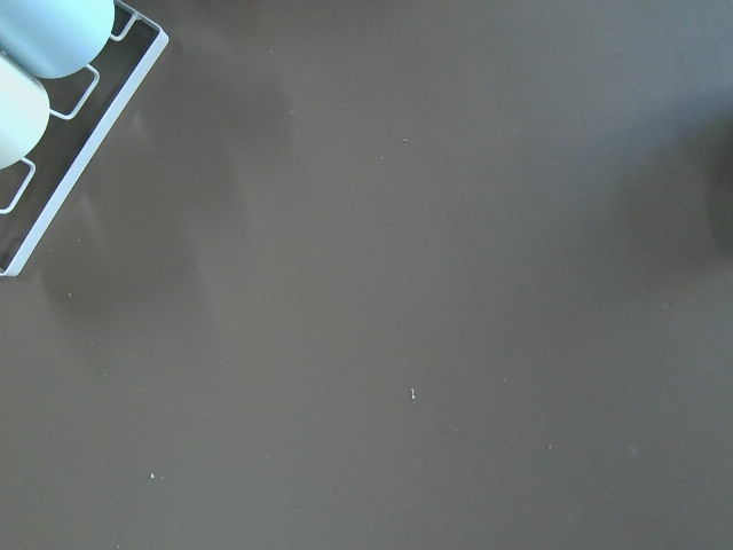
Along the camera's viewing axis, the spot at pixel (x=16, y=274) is 42 centimetres out.
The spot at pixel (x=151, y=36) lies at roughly 42 centimetres from the camera.
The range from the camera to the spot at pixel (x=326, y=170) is 41 centimetres.
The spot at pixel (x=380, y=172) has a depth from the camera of 41 centimetres.
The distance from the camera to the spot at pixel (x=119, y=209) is 42 centimetres.
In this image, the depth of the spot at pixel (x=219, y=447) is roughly 40 centimetres.
